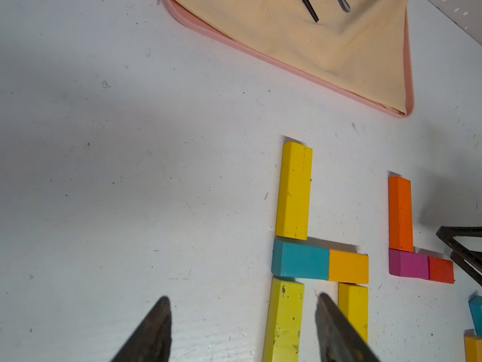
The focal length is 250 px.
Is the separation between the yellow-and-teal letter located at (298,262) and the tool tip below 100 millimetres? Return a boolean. False
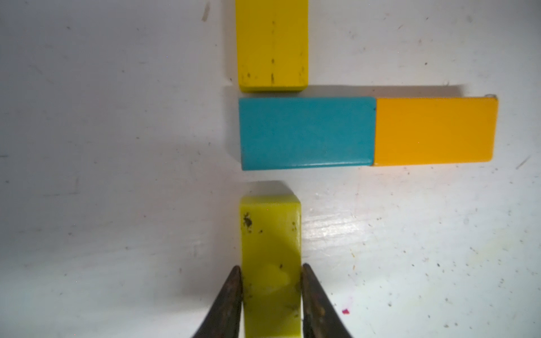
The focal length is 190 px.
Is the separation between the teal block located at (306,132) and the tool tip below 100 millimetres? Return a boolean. True
